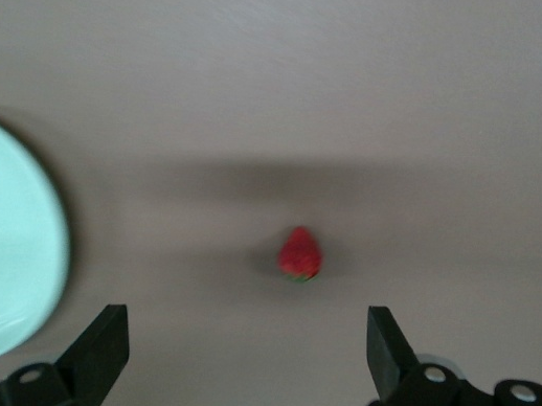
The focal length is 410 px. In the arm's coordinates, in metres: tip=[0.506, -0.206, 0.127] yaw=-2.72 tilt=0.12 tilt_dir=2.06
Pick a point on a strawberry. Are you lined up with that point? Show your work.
Strawberry: pixel (299, 256)
Spot straight below the gripper: (258, 208)
Error right in the picture: about 0.028 m
Error up in the picture: about -0.028 m
Picture right, in the arm's axes = (cos(yaw), sin(yaw)) = (cos(-2.72), sin(-2.72)) = (-0.912, -0.409)
Picture up, in the arm's axes = (-sin(yaw), cos(yaw)) = (0.409, -0.912)
Move = error right * picture right + error up * picture up = 0.028 * (-0.912, -0.409) + (-0.028) * (0.409, -0.912) = (-0.037, 0.014) m
Goal = tip + move = (0.506, -0.206) + (-0.037, 0.014) = (0.469, -0.192) m
Length of the move = sqrt((-0.037)^2 + 0.014^2) = 0.040 m
Lined up (within 0.02 m)? 0.040 >= 0.02, so no
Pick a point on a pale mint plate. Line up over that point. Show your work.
Pale mint plate: pixel (2, 232)
Spot straight below the gripper: (258, 208)
Error right in the picture: about -0.189 m
Error up in the picture: about -0.014 m
Picture right, in the arm's axes = (cos(yaw), sin(yaw)) = (cos(-2.72), sin(-2.72)) = (-0.912, -0.409)
Picture up, in the arm's axes = (-sin(yaw), cos(yaw)) = (0.409, -0.912)
Move = error right * picture right + error up * picture up = -0.189 * (-0.912, -0.409) + (-0.014) * (0.409, -0.912) = (0.167, 0.090) m
Goal = tip + move = (0.506, -0.206) + (0.167, 0.090) = (0.673, -0.116) m
Length of the move = sqrt(0.167^2 + 0.090^2) = 0.190 m
Lined up before the move (within 0.02 m)? 0.190 >= 0.02, so no
